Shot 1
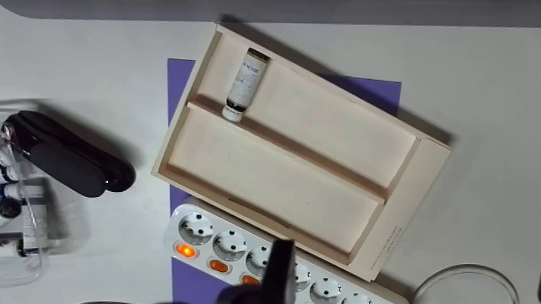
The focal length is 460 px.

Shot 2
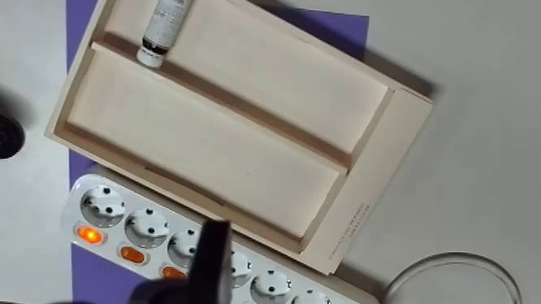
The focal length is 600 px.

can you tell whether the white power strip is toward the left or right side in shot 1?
Right.
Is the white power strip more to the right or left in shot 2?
Right.
